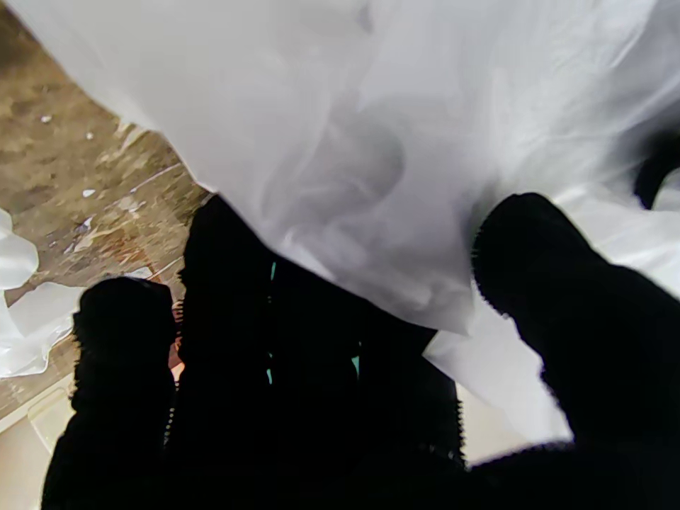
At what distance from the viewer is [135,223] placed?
0.642 feet

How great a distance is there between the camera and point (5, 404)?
0.400 m

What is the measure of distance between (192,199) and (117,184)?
0.226 ft

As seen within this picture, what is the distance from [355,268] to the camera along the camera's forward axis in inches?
3.67

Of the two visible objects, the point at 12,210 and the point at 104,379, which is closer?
the point at 104,379

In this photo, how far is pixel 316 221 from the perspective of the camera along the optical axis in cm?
9.0

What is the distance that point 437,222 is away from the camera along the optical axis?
3.63 inches

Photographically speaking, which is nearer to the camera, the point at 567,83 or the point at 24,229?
the point at 567,83

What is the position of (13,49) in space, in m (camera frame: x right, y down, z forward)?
(-0.071, -0.045, 0.077)

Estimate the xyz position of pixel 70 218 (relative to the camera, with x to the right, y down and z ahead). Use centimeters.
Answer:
(-11.1, -1.5, 15.1)

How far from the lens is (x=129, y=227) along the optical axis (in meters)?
0.197

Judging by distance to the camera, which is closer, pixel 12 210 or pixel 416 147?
pixel 416 147

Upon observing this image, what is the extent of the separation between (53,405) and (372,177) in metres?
0.668

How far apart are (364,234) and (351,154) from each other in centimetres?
1.8

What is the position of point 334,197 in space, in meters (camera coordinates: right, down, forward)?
(-0.001, -0.013, 0.089)

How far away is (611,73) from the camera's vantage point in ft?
0.311

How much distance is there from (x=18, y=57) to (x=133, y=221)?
12.1cm

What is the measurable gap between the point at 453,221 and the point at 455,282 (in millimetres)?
15

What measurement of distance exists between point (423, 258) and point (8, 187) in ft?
0.415

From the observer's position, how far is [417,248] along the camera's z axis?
0.306ft

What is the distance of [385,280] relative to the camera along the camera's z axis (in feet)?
0.311
